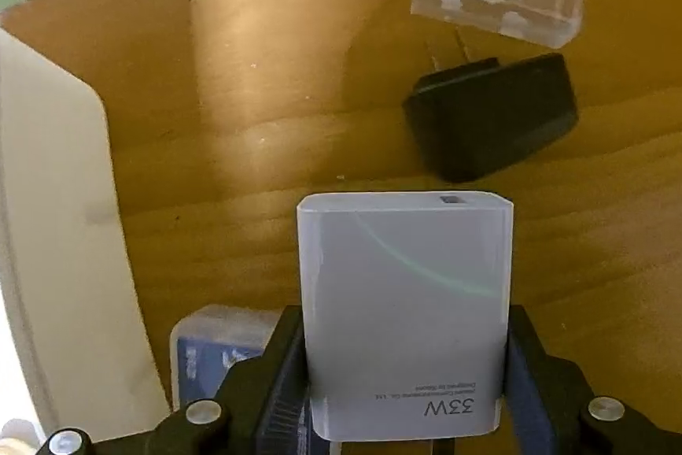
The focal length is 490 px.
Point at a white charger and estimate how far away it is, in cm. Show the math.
Position in the image: (401, 277)
Edges: (304, 317), (507, 314)
Apparent size = sqrt((507 - 304)^2 + (317 - 314)^2) = 203 px
True size ≈ 4.3 cm
Depth = focal length * true size / apparent size = 490 * 4.3 / 203 = 10.4 cm
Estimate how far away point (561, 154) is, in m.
0.18
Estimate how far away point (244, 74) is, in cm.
17.4
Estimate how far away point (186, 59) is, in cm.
17.2
